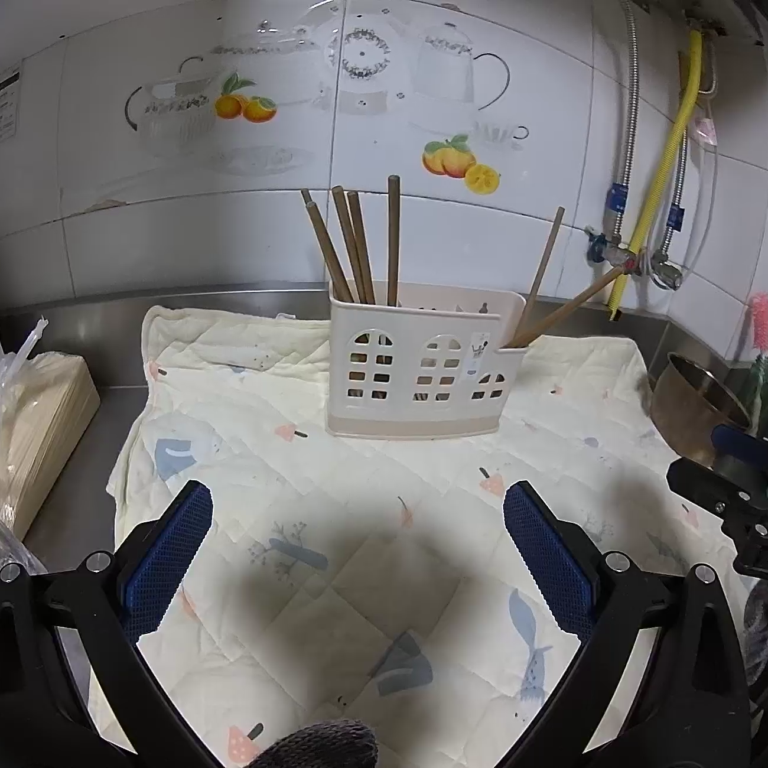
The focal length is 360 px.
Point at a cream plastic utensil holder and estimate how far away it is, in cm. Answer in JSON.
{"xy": [414, 373], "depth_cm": 32.3}
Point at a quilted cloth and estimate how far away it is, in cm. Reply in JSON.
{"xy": [355, 532], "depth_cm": 27.0}
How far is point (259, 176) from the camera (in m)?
0.33
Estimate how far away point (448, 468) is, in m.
0.34
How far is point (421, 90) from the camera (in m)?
0.29
